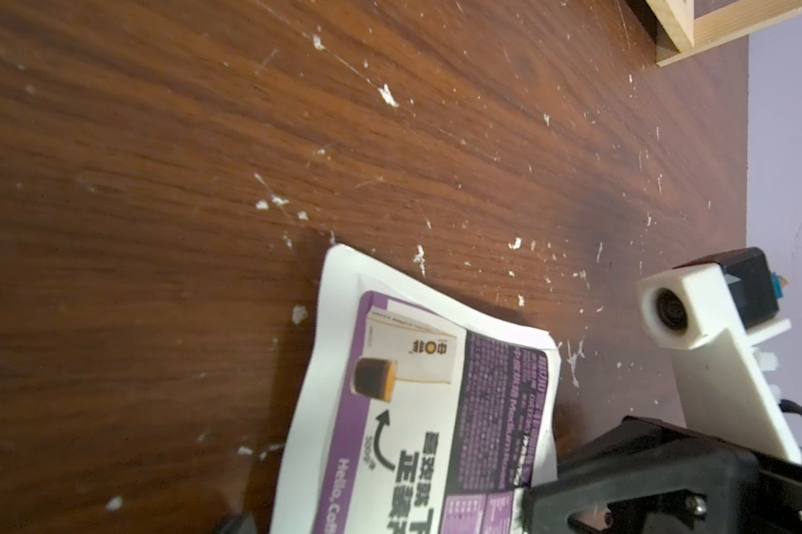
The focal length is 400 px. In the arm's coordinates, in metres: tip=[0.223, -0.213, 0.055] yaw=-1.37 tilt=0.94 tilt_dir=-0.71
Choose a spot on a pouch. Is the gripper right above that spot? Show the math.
Pouch: pixel (411, 440)
Going straight down, the gripper lands at: (382, 494)
Gap right in the image ≈ 0.009 m
Gap up in the image ≈ 0.011 m
Image right, in the arm's axes = (cos(yaw), sin(yaw)) = (cos(-1.37), sin(-1.37)) = (0.199, -0.980)
Image up, in the arm's axes = (-sin(yaw), cos(yaw)) = (0.980, 0.199)
Move = gap right × image right + gap up × image up = 0.009 × (0.199, -0.980) + 0.011 × (0.980, 0.199) = (0.013, -0.007) m
Target = tip + move = (0.223, -0.213) + (0.013, -0.007) = (0.236, -0.220) m
Distance to move = √(0.013² + (-0.007)²) = 0.015 m
Lined up (within 0.02 m)? 0.015 < 0.02, so yes
